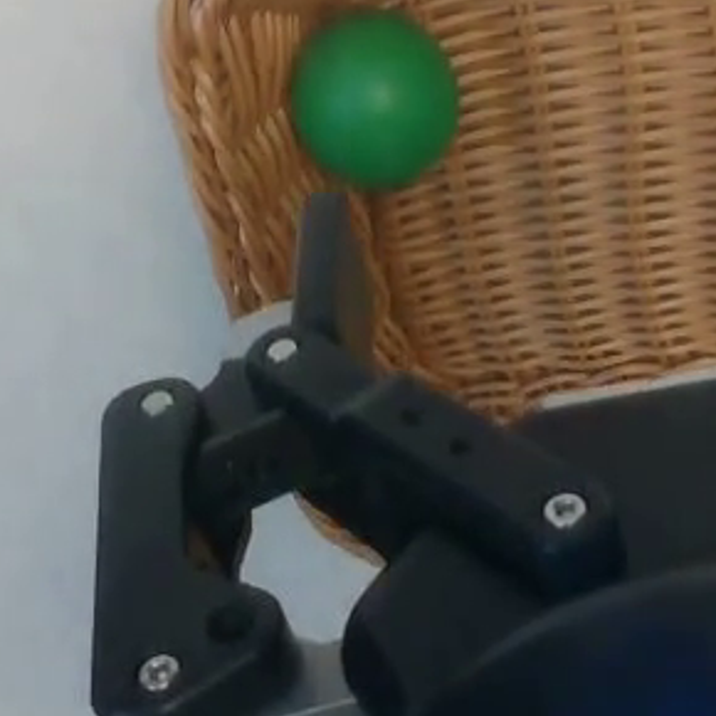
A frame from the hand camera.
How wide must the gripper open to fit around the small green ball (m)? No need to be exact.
0.04
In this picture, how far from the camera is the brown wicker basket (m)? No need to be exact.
0.40
